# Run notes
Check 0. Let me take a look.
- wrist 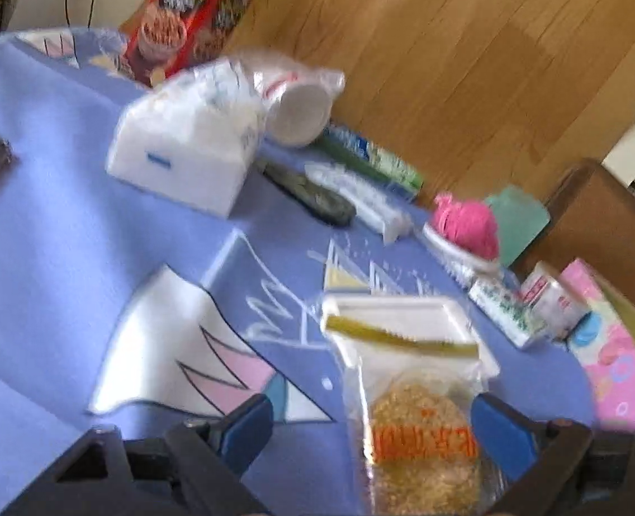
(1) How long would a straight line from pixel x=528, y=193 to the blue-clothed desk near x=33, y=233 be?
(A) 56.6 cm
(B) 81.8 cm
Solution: A
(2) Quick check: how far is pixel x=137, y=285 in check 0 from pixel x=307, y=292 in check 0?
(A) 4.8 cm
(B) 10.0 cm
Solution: B
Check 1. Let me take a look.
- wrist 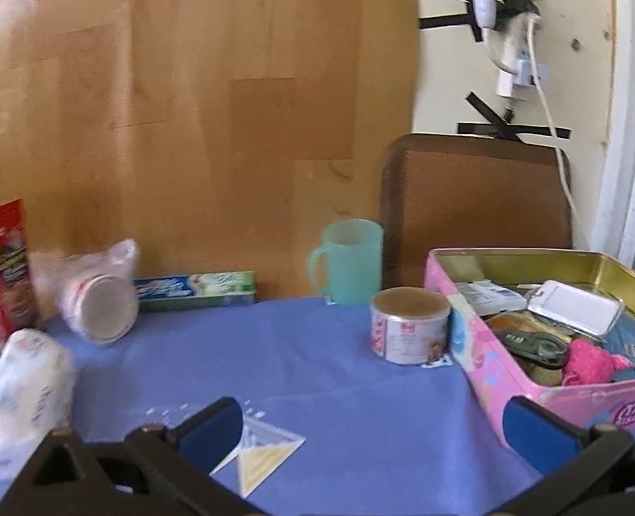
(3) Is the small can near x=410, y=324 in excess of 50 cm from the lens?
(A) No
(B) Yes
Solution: A
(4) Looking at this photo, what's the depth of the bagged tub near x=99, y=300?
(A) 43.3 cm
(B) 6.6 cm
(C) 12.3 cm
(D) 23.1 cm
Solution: A
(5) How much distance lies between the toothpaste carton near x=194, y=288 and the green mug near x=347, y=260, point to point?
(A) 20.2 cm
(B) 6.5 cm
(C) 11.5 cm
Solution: A
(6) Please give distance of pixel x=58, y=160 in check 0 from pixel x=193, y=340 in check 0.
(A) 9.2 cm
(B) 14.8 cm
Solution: B
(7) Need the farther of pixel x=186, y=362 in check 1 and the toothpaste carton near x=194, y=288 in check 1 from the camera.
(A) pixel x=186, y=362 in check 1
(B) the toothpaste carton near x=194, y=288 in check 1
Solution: B
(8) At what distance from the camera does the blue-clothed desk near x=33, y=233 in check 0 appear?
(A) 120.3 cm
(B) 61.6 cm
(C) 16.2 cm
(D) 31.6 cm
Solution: C
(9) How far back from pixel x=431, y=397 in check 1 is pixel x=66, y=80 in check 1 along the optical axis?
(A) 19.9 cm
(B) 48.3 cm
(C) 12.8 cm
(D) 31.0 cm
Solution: C
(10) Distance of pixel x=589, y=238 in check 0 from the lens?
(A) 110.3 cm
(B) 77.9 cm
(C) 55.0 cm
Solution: C
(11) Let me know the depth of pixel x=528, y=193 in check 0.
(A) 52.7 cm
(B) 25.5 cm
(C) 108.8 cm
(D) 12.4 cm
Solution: A
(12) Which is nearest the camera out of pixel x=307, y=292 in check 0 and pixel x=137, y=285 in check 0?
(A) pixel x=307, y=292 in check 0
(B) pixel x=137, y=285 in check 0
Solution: B
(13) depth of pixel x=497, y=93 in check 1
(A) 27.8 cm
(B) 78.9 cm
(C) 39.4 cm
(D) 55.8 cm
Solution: D
